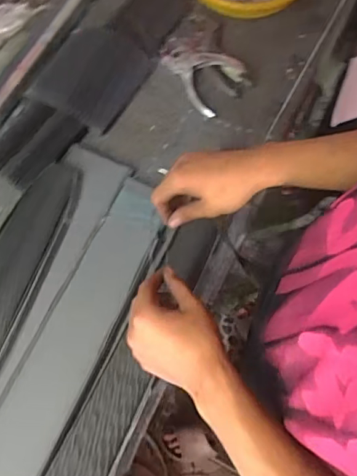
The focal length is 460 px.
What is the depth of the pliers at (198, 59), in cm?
76.0
